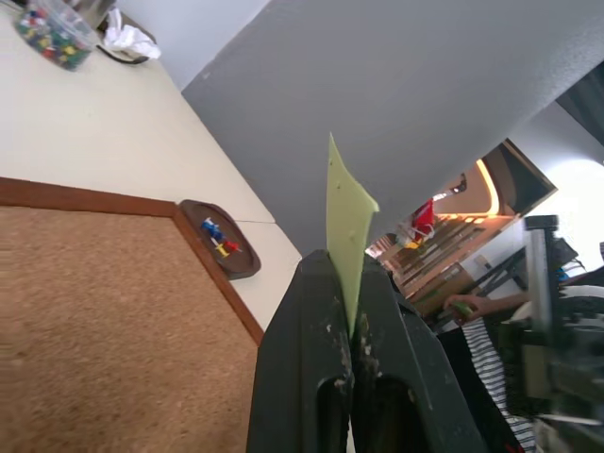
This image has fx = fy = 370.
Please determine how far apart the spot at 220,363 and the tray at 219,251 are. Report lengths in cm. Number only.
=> 13.2
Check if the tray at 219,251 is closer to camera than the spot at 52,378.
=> No
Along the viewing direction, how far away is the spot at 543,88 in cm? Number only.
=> 85.9
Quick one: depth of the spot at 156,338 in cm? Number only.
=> 20.5
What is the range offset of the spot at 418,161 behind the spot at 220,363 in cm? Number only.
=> 64.5
